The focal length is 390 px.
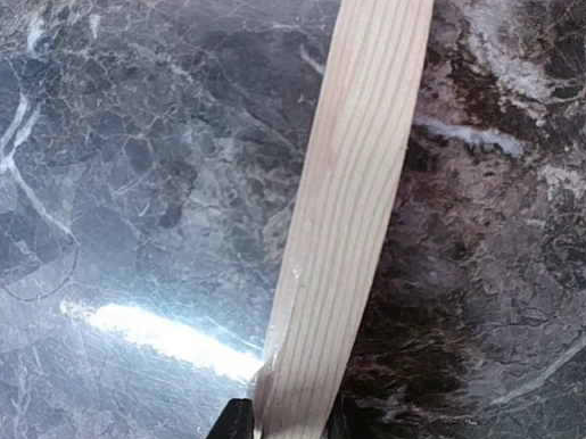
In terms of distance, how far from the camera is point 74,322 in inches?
4.59

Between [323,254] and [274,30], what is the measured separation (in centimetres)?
5.8

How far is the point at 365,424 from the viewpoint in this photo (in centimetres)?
7.6

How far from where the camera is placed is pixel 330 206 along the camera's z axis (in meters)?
0.077

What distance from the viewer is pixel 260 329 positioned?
0.102 meters

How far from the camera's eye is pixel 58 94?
0.355ft

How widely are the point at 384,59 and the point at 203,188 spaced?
0.056m

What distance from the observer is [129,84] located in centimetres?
10.2

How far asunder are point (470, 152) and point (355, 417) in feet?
0.221

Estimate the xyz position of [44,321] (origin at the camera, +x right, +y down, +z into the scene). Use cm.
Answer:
(-9.1, 3.8, 12.0)

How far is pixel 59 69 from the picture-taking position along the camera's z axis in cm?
10.7

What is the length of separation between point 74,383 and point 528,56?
0.179 m

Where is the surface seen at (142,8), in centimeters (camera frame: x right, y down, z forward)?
(-4.5, -6.3, 9.9)

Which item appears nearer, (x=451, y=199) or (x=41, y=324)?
(x=451, y=199)

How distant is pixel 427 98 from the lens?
87mm

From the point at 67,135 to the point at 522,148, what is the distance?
132mm

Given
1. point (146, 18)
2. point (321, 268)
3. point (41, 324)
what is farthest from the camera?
point (41, 324)

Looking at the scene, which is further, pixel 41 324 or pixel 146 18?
pixel 41 324

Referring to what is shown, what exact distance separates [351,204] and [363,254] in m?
0.011

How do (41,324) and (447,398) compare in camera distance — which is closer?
(447,398)

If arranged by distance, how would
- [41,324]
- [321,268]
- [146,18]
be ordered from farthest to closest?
[41,324] > [146,18] > [321,268]

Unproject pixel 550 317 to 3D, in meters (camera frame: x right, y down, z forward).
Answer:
(0.069, 0.026, 0.087)

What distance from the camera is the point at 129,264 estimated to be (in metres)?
0.109
